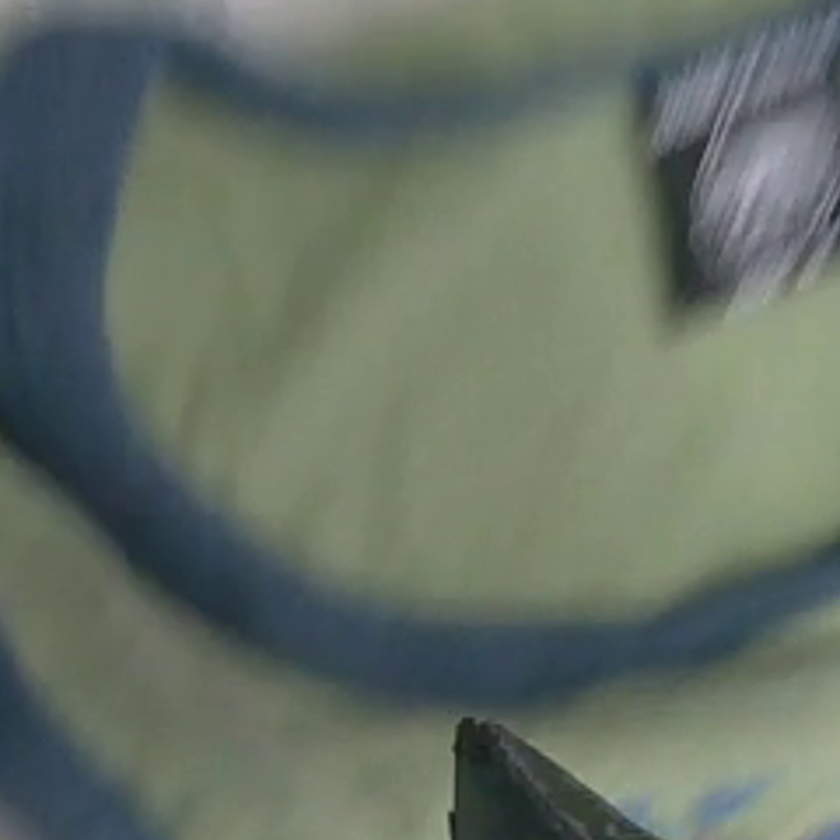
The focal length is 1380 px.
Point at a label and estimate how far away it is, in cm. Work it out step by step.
Pixel: (754, 124)
Opposite edges: (747, 38), (776, 299)
Size in the image = sqrt((776 - 747)^2 + (299 - 38)^2) = 263 px
Physical size: about 4.3 cm
Depth = focal length * physical size / size in the image = 1380 * 4.3 / 263 = 22.6 cm
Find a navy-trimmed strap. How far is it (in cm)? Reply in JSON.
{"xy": [71, 89], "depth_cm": 17.5}
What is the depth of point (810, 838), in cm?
28.6
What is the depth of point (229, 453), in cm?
20.3
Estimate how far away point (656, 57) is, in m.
0.204
